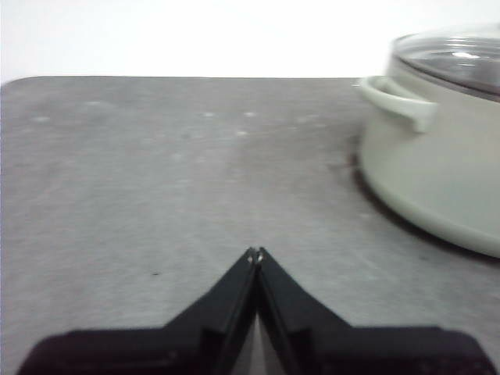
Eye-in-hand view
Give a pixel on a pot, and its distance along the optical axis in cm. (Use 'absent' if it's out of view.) (437, 172), 27.7 centimeters
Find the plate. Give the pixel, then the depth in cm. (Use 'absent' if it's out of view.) absent
